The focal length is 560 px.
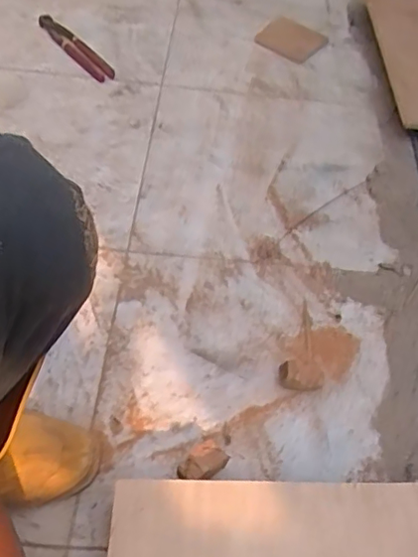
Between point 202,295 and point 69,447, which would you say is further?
point 202,295

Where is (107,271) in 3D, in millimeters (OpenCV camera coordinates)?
(-138, -9, 781)

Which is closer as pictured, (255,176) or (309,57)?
(255,176)

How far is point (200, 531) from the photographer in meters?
0.508

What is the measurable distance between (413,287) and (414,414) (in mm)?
204

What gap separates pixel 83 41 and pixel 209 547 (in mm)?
979

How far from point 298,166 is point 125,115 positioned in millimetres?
322

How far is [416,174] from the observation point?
0.954m

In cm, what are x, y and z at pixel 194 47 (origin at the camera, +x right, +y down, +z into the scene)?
(-3.0, -47.6, 120.2)

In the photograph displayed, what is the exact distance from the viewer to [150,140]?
39.00 inches

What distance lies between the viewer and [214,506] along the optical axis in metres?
0.521

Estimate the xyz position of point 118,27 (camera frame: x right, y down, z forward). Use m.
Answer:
(-0.185, -0.515, 1.206)

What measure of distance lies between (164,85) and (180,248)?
16.81 inches

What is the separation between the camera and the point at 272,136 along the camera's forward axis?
1015 millimetres

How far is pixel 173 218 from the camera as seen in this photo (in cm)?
87.1

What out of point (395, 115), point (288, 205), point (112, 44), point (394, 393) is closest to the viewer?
point (394, 393)

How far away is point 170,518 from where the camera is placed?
0.516m

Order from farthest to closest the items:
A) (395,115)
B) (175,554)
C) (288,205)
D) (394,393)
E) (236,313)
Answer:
(395,115), (288,205), (236,313), (394,393), (175,554)

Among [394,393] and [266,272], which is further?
[266,272]

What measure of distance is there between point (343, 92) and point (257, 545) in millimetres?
875

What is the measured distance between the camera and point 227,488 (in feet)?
1.753

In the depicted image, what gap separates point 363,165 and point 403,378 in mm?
412

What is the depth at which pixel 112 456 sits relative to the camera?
0.629 meters
